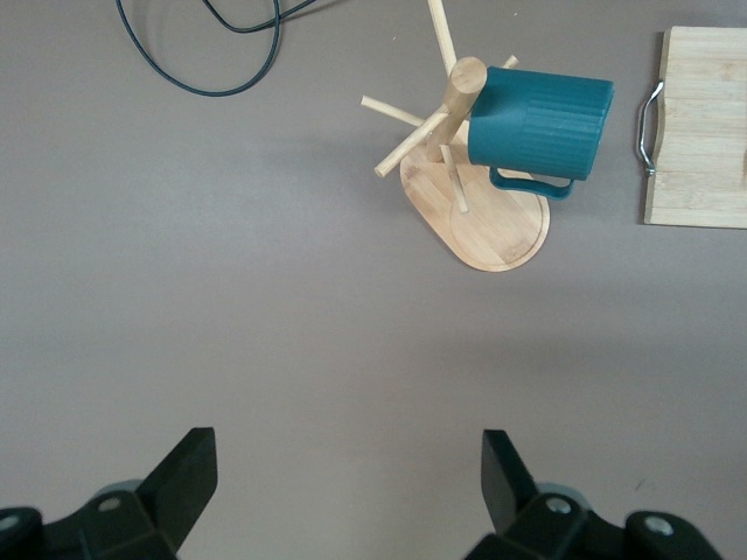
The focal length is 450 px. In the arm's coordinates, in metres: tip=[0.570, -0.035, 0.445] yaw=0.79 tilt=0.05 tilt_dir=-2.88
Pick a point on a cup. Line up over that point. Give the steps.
Cup: at (535, 123)
Going straight down, the gripper lands at: (384, 310)
Error right in the image ≈ 0.125 m
Error up in the image ≈ 0.173 m
Image right, in the arm's axes = (cos(yaw), sin(yaw)) = (cos(0.79), sin(0.79)) = (0.704, 0.710)
Image up, in the arm's axes = (-sin(yaw), cos(yaw)) = (-0.710, 0.704)
Move = error right · image right + error up · image up = 0.125 · (0.704, 0.710) + 0.173 · (-0.710, 0.704) = (-0.035, 0.211) m
New position = tip + move = (0.570, -0.035) + (-0.035, 0.211) = (0.535, 0.176) m
Length of the move = √((-0.035)² + 0.211²) = 0.214 m
Lined up before the move (within 0.02 m)? 0.214 ≥ 0.02, so no
